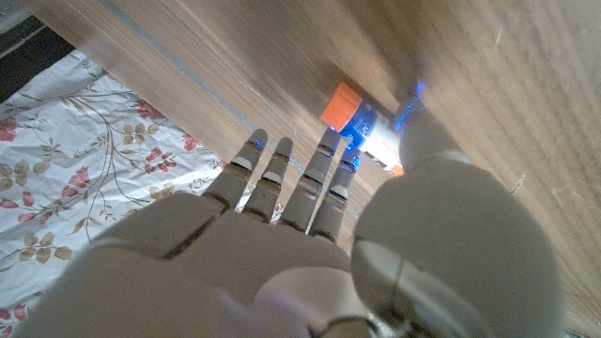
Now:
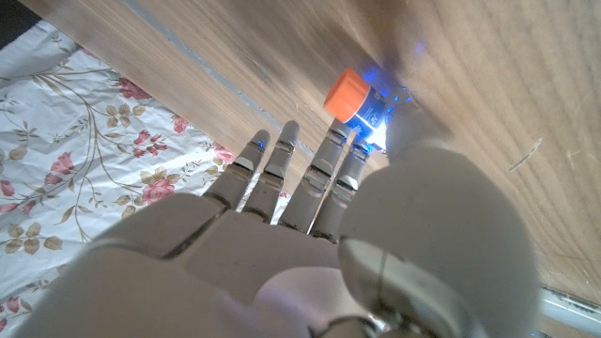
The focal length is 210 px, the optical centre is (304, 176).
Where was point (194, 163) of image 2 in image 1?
[201, 180]
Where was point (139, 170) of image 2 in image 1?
[149, 185]
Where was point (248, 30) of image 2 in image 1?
[249, 66]
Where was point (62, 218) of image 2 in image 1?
[74, 229]
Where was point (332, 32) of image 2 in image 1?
[322, 71]
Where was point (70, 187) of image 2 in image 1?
[84, 199]
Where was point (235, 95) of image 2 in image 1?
[239, 119]
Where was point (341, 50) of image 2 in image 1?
[331, 86]
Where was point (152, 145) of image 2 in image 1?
[163, 161]
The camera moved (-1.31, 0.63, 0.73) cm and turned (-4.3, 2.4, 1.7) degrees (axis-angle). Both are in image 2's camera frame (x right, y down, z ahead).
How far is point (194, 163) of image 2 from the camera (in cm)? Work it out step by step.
Match in image 1: (201, 180)
Lens distortion: small
With the camera's turn undone = (201, 180) rotated by (4.3, -2.4, -1.7) degrees = (190, 167)
Parallax in x = 190 - 194 = -4 px, too small to triangulate
Depth ≈ 45.1 cm
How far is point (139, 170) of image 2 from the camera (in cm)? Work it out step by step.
Match in image 1: (149, 185)
Lens distortion: small
With the camera's turn undone = (149, 185) rotated by (4.3, -2.4, -1.7) degrees = (135, 174)
Parallax in x = 135 - 139 = -4 px, too small to triangulate
Depth ≈ 40.3 cm
